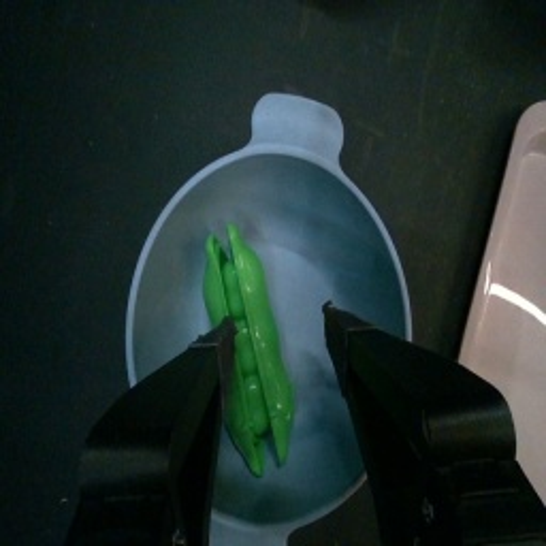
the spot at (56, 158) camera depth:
0.209 metres
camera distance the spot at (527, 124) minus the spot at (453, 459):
0.124 metres
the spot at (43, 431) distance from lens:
0.206 metres
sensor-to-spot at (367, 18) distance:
0.212 metres
